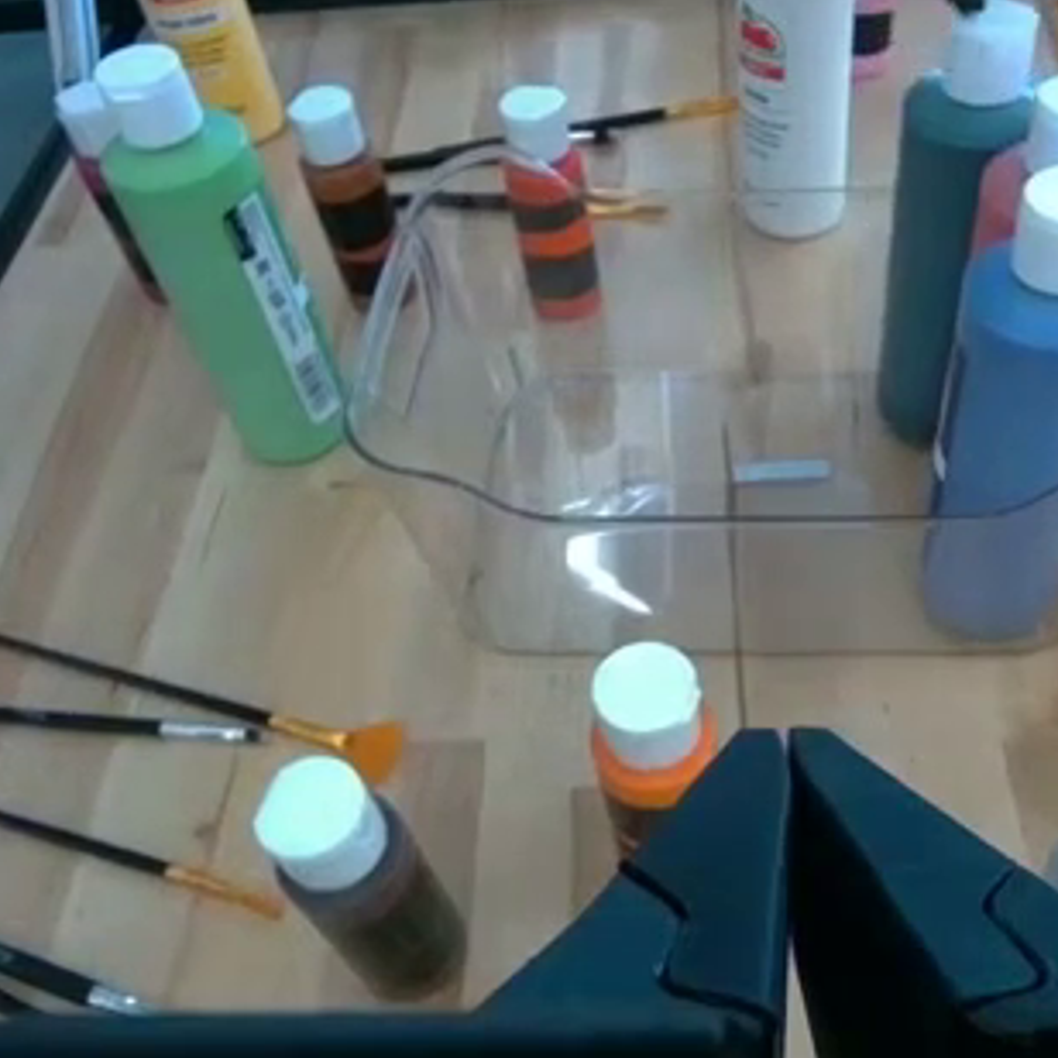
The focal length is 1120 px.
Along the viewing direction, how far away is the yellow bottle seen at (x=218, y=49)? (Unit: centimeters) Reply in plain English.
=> The yellow bottle seen at (x=218, y=49) sits 58.6 cm from the camera.
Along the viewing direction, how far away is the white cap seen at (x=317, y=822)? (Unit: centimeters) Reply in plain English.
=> The white cap seen at (x=317, y=822) sits 26.2 cm from the camera.
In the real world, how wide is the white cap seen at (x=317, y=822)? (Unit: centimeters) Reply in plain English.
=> The white cap seen at (x=317, y=822) has a width of 3.2 cm.
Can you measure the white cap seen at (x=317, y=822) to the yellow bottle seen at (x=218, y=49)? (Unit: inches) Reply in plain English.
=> The 3D distance between the white cap seen at (x=317, y=822) and the yellow bottle seen at (x=218, y=49) comes to 19.7 in.
